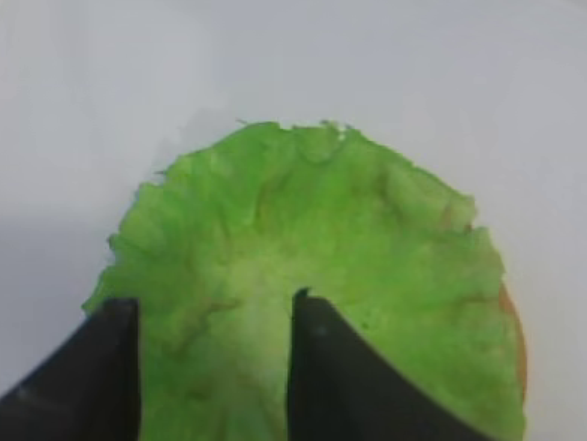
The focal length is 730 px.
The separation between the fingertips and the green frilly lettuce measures 0.08 m.
